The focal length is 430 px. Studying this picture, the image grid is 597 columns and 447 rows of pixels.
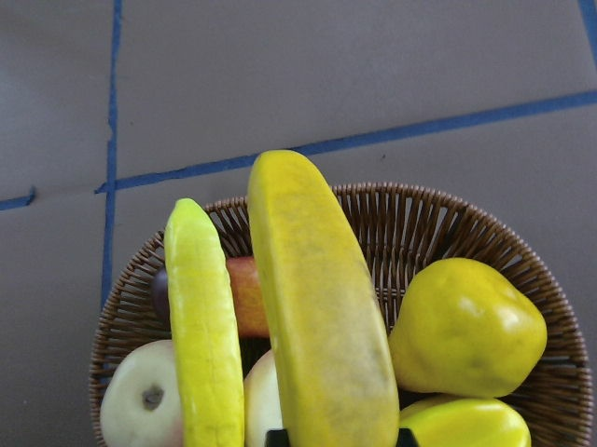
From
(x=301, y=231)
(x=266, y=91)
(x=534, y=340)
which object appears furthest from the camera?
(x=266, y=91)

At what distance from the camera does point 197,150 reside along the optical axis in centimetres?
37.5

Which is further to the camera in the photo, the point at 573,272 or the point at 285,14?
the point at 285,14

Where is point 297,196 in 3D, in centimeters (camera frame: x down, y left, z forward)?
(-1.0, 0.1, 15.9)

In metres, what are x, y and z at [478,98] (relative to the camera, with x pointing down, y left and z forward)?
(-0.092, -0.133, 0.320)

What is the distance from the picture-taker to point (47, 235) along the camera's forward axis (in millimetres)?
398

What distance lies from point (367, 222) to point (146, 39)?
0.290m

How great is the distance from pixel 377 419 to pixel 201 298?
0.447 feet

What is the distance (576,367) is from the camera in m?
0.233

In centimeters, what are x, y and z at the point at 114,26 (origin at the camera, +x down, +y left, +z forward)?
(-19.7, 18.7, 43.4)

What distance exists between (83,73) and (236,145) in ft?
0.637

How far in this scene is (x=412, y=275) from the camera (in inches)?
11.75

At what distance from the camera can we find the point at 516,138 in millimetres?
307

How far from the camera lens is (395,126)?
1.092 ft

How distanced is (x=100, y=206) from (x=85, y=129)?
83 mm

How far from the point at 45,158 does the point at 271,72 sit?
23.9cm

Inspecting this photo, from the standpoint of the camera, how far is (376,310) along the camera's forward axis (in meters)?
0.142

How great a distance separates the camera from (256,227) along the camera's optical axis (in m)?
0.160

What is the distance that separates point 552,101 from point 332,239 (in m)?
0.248

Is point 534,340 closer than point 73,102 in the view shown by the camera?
Yes

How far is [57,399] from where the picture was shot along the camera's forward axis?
14.11 inches

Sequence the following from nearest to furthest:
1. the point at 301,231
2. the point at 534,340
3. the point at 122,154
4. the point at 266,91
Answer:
the point at 301,231, the point at 534,340, the point at 266,91, the point at 122,154

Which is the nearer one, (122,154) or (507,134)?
(507,134)
